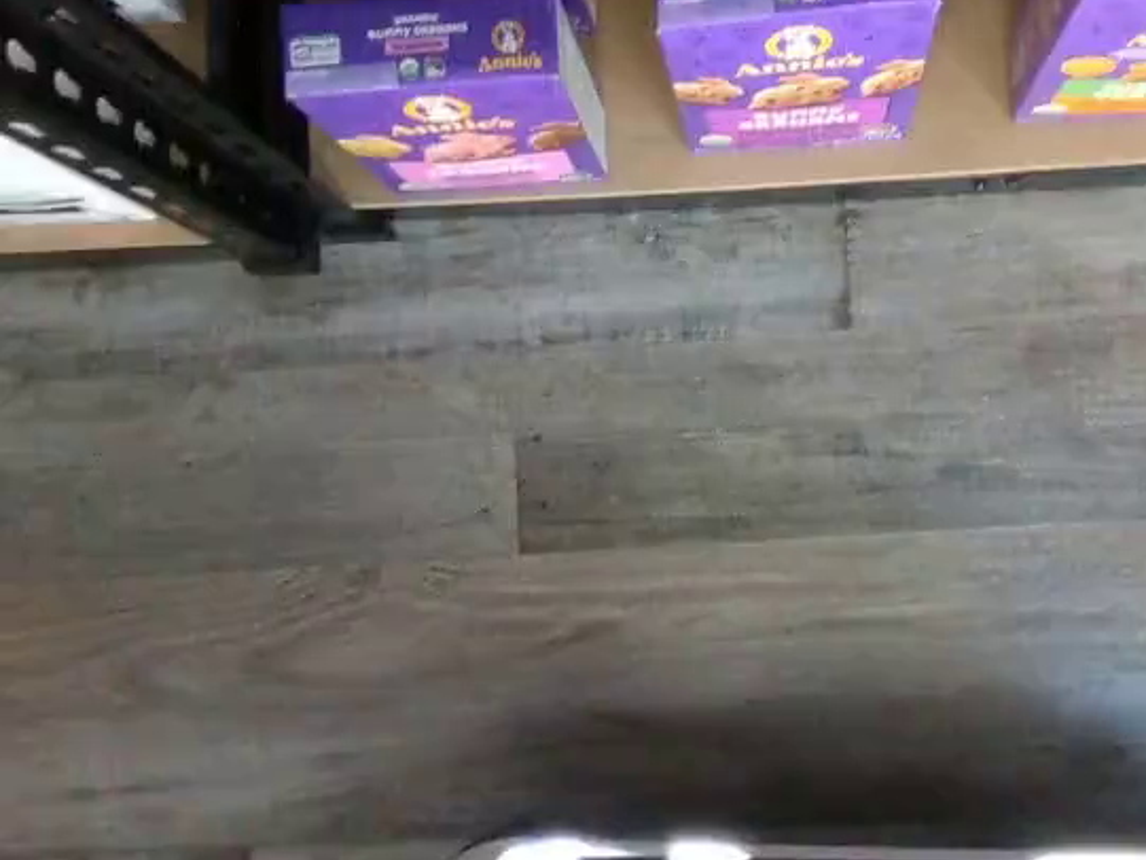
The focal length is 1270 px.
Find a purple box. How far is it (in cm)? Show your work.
Position in the image: (774, 66)
Edge pixels: (668, 69), (922, 69)
Apparent size = 922 - 668 = 254 px
Physical size ≈ 13.9 cm
Depth = focal length * physical size / apparent size = 1270 * 13.9 / 254 = 69.5 cm
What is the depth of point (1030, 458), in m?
0.87
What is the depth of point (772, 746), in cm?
87.7
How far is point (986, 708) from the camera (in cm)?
86.6
